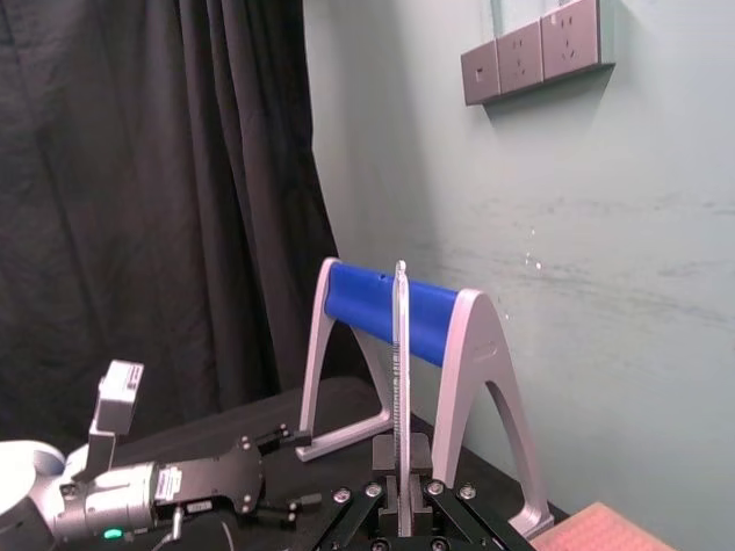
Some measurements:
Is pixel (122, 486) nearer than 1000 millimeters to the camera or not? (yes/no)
Yes.
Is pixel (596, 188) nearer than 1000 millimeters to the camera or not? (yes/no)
Yes.
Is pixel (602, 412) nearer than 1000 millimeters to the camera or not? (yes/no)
Yes.
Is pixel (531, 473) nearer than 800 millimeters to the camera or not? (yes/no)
Yes.
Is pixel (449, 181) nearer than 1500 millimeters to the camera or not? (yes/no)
Yes.
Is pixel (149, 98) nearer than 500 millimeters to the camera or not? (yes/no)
No.
